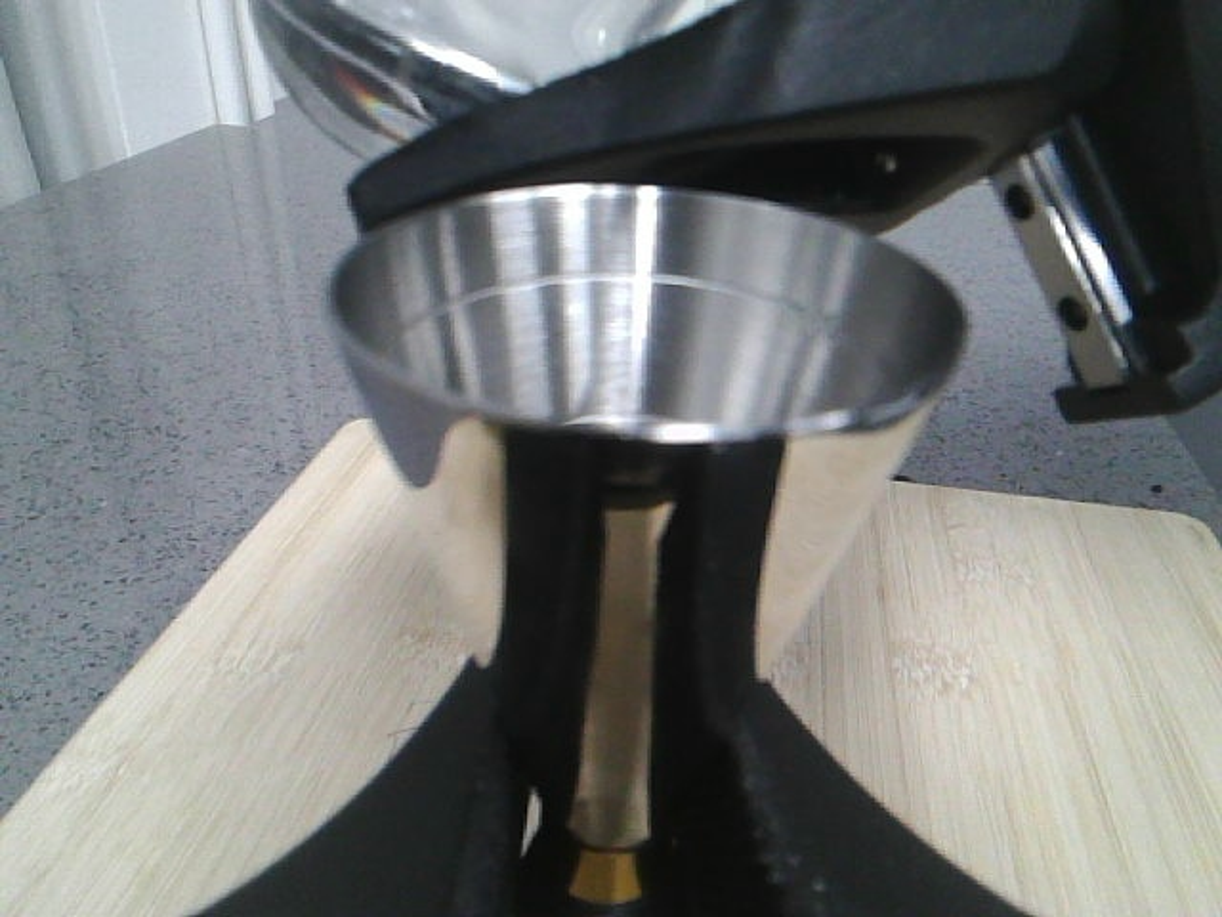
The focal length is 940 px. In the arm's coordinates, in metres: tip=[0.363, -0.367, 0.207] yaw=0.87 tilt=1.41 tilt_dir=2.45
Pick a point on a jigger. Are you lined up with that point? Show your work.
Jigger: at (638, 362)
Where the gripper would land if it went straight down: (608, 688)
Error right in the image ≈ 0.004 m
Error up in the image ≈ 0.005 m
Image right, in the arm's axes = (cos(yaw), sin(yaw)) = (cos(0.87), sin(0.87)) = (0.645, 0.764)
Image up, in the arm's axes = (-sin(yaw), cos(yaw)) = (-0.764, 0.645)
Move = error right * image right + error up * image up = 0.004 * (0.645, 0.764) + 0.005 * (-0.764, 0.645) = (-0.001, 0.006) m
Target = tip + move = (0.363, -0.367) + (-0.001, 0.006) = (0.362, -0.361) m
Length of the move = sqrt((-0.001)^2 + 0.006^2) = 0.006 m
Lined up (within 0.02 m)? 0.006 < 0.02, so yes
